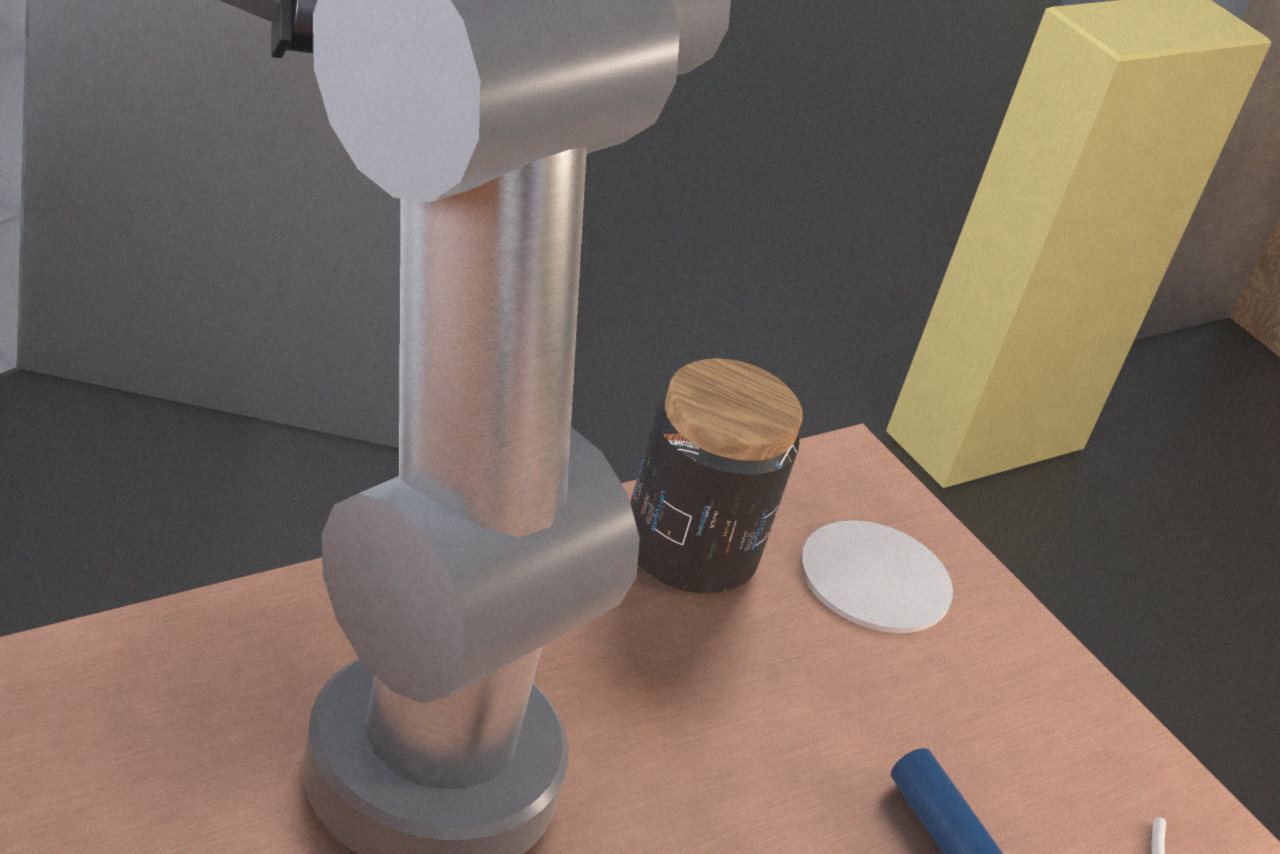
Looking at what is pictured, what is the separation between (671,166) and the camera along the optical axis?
277.0 centimetres

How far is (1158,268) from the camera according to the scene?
2.244 m

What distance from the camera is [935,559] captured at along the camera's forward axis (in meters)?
1.136

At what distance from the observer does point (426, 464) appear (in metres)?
0.779

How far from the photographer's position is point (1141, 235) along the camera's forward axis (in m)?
2.178

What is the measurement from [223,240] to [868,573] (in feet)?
3.508

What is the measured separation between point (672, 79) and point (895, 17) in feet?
8.985

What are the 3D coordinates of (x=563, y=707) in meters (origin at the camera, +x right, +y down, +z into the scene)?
(-0.039, 0.145, 0.979)

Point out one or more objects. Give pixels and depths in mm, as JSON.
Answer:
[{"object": "jar", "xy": [714, 474], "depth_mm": 1013}]

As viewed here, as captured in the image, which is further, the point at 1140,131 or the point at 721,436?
the point at 1140,131

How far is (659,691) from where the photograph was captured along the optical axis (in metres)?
1.004

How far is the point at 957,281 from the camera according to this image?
2201 millimetres

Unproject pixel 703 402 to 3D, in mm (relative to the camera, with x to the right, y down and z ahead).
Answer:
(34, -13, 1021)

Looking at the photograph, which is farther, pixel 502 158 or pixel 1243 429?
pixel 1243 429

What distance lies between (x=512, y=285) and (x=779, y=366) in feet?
5.596

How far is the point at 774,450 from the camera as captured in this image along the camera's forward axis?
1014 millimetres

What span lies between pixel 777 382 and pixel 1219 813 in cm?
33.3

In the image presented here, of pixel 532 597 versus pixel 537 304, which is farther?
pixel 532 597
